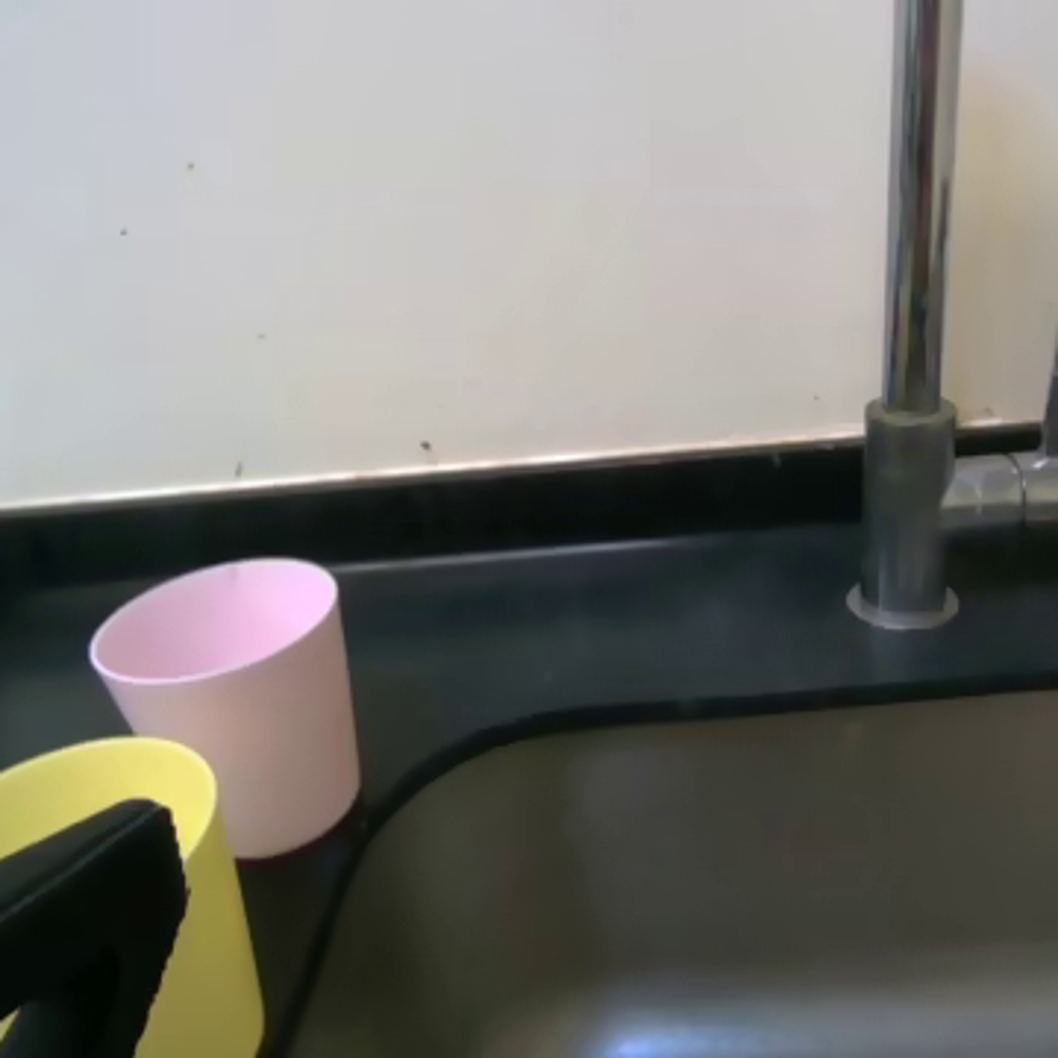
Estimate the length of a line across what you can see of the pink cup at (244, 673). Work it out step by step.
Physical size ≈ 10.0 cm
Endpoints: (185, 577), (336, 822)
Apparent size = √((336 − 185)² + (822 − 577)²) = 288 px
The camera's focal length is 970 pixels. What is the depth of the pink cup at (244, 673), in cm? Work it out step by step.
Depth = focal length × physical size / apparent size = 970 × 10.0 / 288 = 33.7 cm
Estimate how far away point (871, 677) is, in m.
0.384
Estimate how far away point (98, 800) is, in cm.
25.6
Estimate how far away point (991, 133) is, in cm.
43.9
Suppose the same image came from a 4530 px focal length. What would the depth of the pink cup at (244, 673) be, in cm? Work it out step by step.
Depth = focal length × physical size / apparent size = 4530 × 10.0 / 288 = 157.3 cm
